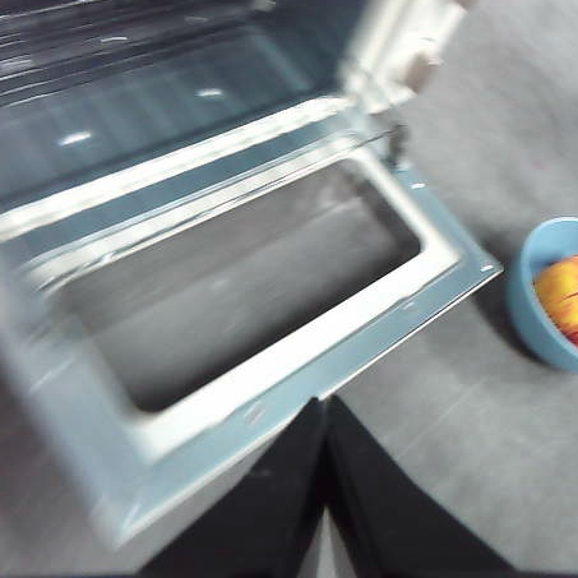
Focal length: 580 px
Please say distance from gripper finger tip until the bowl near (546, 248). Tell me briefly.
The bowl near (546, 248) is located 36.7cm from the end effector's fingertips.
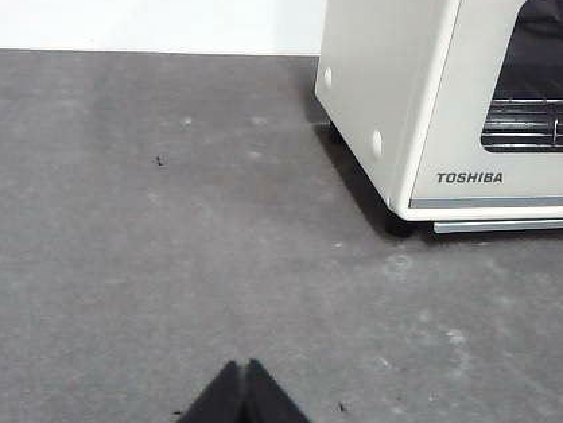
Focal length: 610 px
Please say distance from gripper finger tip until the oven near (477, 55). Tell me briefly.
The oven near (477, 55) is located 26.0cm from the end effector's fingertips.
